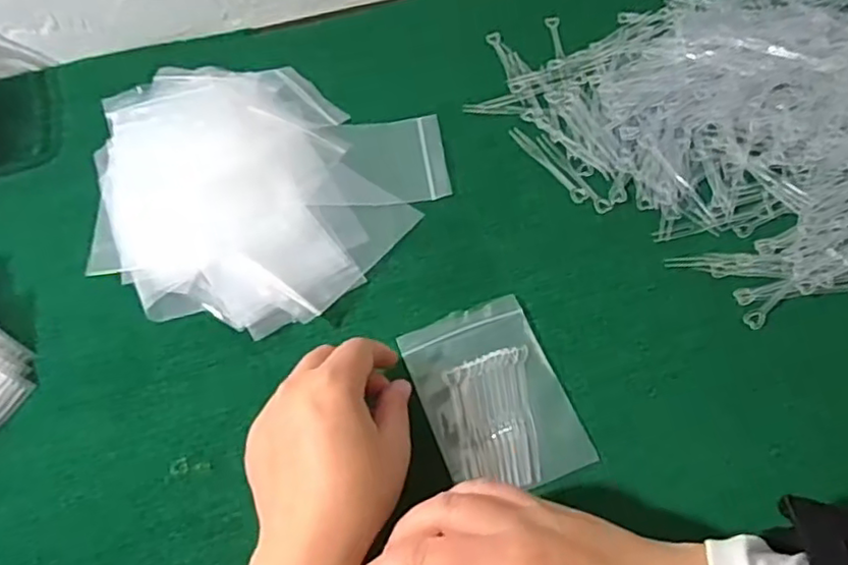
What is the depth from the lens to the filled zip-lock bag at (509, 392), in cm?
38.4
